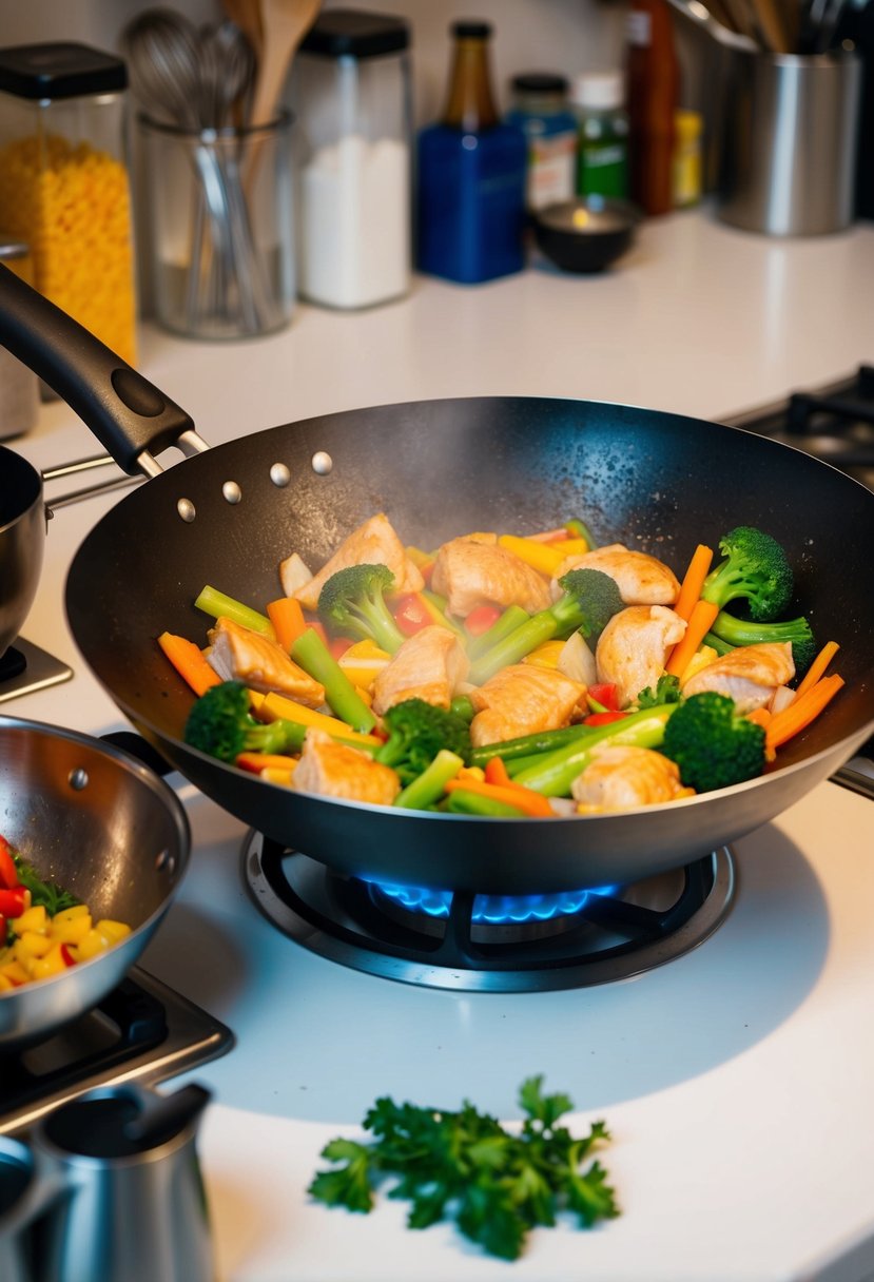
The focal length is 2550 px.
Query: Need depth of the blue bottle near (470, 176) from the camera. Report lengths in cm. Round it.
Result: The blue bottle near (470, 176) sits about 173 centimeters away.
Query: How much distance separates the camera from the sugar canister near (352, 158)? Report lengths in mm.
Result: Its depth is about 1655 millimeters.
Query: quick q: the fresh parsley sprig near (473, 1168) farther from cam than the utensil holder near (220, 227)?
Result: No.
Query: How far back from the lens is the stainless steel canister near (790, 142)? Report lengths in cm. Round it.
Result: It's roughly 183 centimeters from the lens.
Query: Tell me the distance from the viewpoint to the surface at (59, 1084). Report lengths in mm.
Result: It's 1048 millimeters away.
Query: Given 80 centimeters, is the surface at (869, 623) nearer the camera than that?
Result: No.
